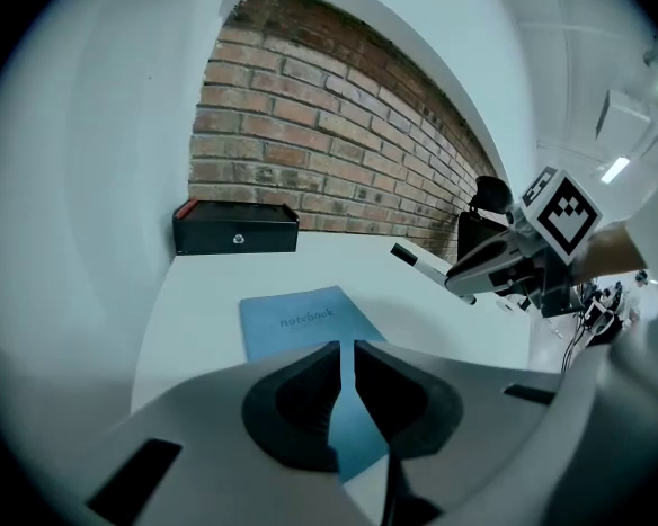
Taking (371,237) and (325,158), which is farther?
(371,237)

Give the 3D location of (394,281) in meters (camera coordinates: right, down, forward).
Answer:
(0.145, 0.041, 0.358)

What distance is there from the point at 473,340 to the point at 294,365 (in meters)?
0.322

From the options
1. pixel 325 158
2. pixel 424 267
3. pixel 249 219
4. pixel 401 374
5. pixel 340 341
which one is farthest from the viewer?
pixel 325 158

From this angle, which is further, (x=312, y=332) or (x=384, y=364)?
(x=312, y=332)

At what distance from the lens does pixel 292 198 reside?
0.460 meters

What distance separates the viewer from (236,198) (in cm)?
39.2

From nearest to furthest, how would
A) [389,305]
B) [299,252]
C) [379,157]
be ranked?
[389,305], [299,252], [379,157]

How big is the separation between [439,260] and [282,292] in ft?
1.928

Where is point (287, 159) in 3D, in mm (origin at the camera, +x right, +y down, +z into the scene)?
(-111, -270, 401)

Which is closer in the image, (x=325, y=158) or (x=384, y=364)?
(x=384, y=364)

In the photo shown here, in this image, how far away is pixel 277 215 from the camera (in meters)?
0.369

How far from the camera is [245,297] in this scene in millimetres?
228

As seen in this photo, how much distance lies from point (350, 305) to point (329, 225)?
37.1 cm

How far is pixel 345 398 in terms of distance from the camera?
0.127 metres

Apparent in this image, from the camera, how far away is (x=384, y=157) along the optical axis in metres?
0.519

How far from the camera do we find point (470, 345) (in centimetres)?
21.6

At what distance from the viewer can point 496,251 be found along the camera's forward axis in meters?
0.164

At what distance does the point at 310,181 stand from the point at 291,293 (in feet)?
1.148

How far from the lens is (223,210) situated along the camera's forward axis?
0.330 metres

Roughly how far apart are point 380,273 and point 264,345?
291 millimetres

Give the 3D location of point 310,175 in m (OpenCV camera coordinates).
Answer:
(-0.055, -0.248, 0.448)

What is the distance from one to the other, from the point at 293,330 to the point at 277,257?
19.4cm
